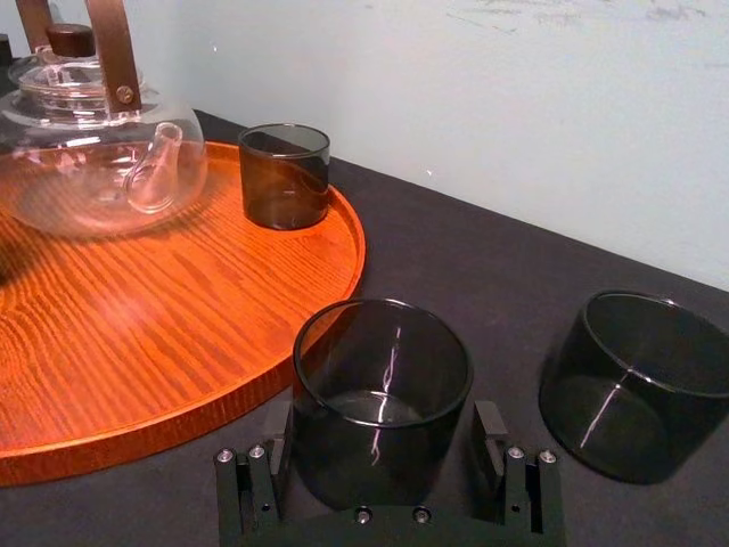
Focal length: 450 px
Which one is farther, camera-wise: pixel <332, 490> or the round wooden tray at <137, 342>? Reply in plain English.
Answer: For pixel <332, 490> versus the round wooden tray at <137, 342>, the deeper object is the round wooden tray at <137, 342>.
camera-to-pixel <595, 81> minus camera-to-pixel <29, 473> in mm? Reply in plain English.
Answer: Measured from the camera, pixel <595, 81> sits behind pixel <29, 473> by 166 mm.
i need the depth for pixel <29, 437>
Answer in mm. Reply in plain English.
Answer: Seen from the camera, pixel <29, 437> lies at a depth of 184 mm.
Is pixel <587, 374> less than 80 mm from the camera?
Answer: no
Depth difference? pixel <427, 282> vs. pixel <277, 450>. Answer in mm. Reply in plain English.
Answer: Along the optical axis, pixel <427, 282> lies beyond pixel <277, 450> by 156 mm.
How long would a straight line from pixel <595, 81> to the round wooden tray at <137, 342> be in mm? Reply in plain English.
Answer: Pixel <595, 81> and the round wooden tray at <137, 342> sit about 359 mm from each other.
